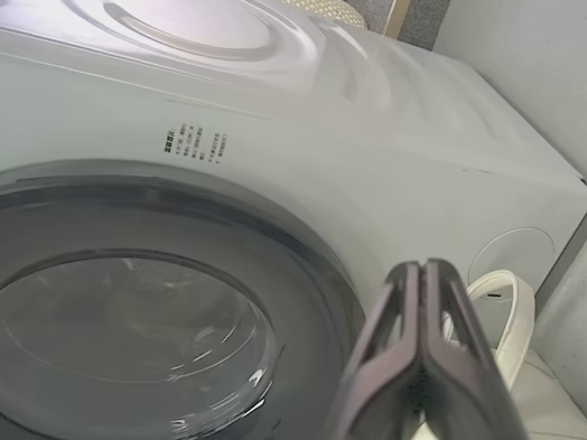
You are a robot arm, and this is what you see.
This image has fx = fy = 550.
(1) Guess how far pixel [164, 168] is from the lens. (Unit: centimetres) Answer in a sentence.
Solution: Measured from the camera, pixel [164, 168] is 50.7 centimetres away.
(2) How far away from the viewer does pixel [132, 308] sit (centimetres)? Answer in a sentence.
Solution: The camera sees pixel [132, 308] at a depth of 62.9 centimetres.
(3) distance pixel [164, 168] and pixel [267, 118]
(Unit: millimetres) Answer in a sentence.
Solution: The distance separating pixel [164, 168] and pixel [267, 118] is roughly 97 millimetres.
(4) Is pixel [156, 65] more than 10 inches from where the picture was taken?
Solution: Yep
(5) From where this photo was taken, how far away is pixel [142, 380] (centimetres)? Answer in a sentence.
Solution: Measured from the camera, pixel [142, 380] is 71.2 centimetres away.
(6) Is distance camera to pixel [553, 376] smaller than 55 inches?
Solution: Yep
